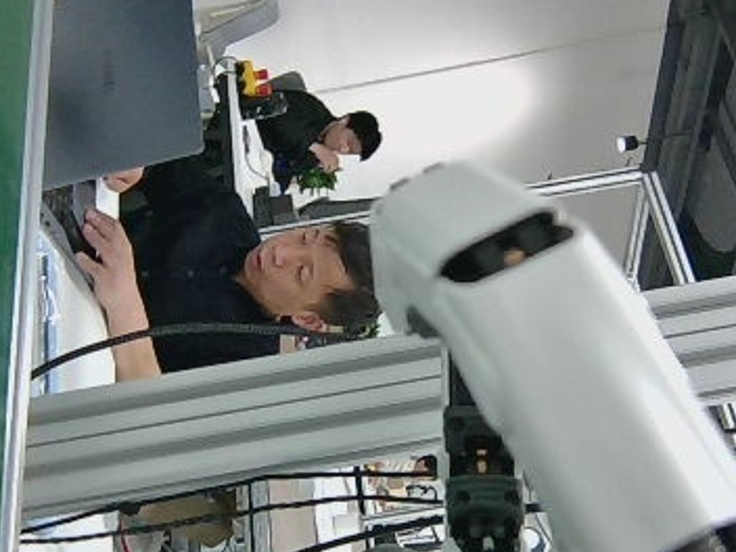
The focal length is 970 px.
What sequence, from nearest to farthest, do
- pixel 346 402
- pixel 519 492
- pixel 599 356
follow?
pixel 599 356, pixel 519 492, pixel 346 402

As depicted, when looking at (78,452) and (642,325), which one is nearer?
(642,325)

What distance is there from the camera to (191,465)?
48.8 centimetres

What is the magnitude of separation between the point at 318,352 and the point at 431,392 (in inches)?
2.50

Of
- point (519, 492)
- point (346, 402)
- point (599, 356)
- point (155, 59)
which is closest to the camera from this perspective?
point (599, 356)

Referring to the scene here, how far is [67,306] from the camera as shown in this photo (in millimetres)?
1158

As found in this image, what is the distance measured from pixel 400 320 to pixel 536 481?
0.100 ft

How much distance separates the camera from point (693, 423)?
0.080m

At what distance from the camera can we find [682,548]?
7.3cm

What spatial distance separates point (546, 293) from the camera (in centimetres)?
8.8

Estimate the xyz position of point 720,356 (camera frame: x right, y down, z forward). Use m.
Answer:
(0.177, 0.040, 0.483)

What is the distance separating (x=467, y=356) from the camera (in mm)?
91

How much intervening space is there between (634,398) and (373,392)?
1.375 feet

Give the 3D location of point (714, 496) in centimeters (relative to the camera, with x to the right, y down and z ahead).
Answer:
(2.7, 1.7, 7.5)

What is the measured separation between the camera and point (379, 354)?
0.506 m

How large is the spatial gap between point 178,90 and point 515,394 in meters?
1.150

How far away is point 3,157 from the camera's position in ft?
1.341

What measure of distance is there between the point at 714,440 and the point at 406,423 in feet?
1.361

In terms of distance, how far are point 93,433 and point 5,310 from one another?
0.135 metres

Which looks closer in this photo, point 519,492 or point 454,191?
point 454,191

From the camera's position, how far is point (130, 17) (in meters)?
1.248

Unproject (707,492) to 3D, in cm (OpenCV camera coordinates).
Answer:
(2.7, 1.7, 7.5)
